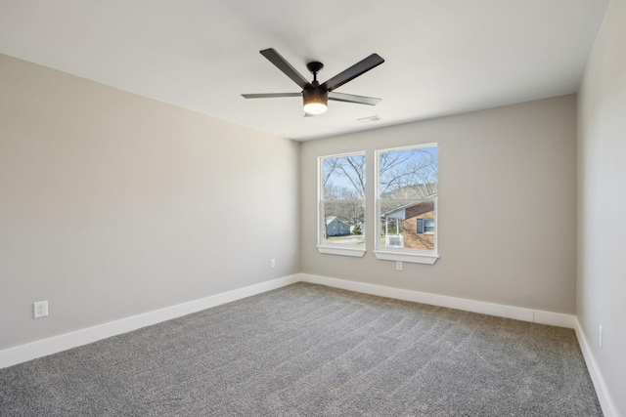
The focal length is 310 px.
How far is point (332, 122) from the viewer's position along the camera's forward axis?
4.17 metres

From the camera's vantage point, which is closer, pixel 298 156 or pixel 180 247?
pixel 180 247

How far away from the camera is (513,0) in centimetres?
179

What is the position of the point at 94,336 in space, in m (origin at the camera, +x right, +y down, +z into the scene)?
(-2.05, 1.20, 2.89)

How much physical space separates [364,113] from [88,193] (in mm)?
3059

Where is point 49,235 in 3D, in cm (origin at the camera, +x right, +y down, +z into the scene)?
(-227, 24, 266)

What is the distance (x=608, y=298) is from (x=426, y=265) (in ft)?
7.29

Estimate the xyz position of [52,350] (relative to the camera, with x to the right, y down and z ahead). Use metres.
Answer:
(-2.23, 1.21, 2.63)

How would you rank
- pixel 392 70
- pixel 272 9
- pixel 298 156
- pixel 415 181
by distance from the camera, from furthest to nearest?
pixel 298 156
pixel 415 181
pixel 392 70
pixel 272 9

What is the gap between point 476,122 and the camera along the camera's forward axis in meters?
3.71

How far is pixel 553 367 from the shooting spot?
7.82 ft

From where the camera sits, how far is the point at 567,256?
3193mm

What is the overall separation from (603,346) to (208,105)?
4042mm

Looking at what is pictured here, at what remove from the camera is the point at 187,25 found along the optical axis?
2.03 m

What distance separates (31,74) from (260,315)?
310cm

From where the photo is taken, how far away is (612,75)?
178 cm

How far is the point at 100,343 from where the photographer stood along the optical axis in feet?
9.32

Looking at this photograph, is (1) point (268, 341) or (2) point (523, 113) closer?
(1) point (268, 341)

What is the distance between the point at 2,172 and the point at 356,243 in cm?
405

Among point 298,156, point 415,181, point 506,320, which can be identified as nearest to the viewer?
point 506,320

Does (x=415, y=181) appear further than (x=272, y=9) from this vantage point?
Yes

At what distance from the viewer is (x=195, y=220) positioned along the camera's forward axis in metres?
3.80

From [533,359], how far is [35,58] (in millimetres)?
4716
